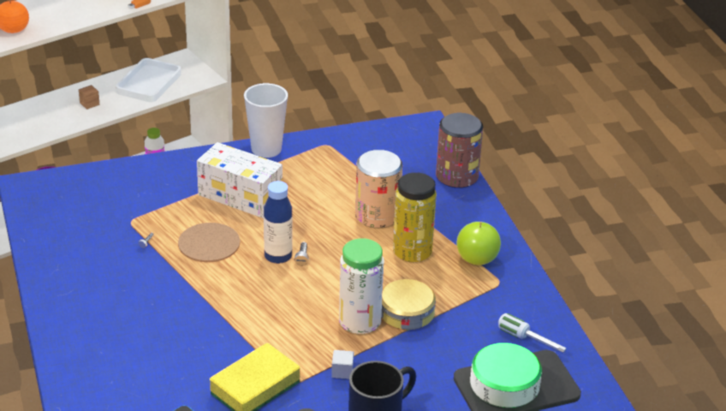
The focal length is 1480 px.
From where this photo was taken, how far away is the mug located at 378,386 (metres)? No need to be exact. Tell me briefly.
Approximately 2.1 meters.
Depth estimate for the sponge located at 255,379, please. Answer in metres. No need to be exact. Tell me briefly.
About 2.1 meters from the camera.
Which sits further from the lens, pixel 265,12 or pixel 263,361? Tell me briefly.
Pixel 265,12, by depth.
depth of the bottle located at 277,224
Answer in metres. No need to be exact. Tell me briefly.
It's about 2.3 meters away.
